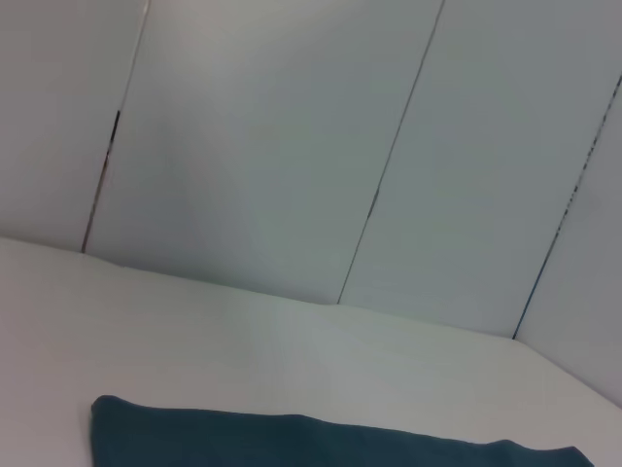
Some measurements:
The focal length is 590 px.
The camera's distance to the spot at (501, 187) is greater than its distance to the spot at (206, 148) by 17.9 centimetres.
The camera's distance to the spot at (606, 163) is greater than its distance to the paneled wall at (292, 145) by 15.2 centimetres.
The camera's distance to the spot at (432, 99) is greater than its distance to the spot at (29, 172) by 15.4 centimetres.
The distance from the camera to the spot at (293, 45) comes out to 80.8 centimetres.
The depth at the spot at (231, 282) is 87.3 centimetres.
